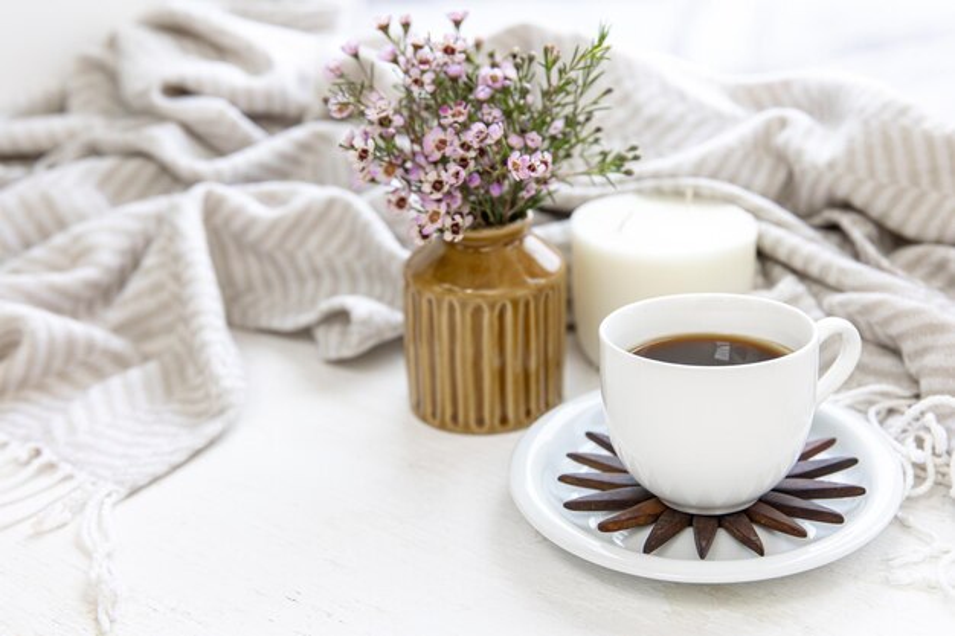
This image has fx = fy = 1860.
approx. length of the white saucer ... 157 mm.
approx. length of the wooden star-shaped trivet ... 122 mm.
distance from camera to the white pillar candle ... 882 mm.
object width the ribbed vase texture ... 73 mm.
required jaw opening for the white coffee cup ... 87 mm.
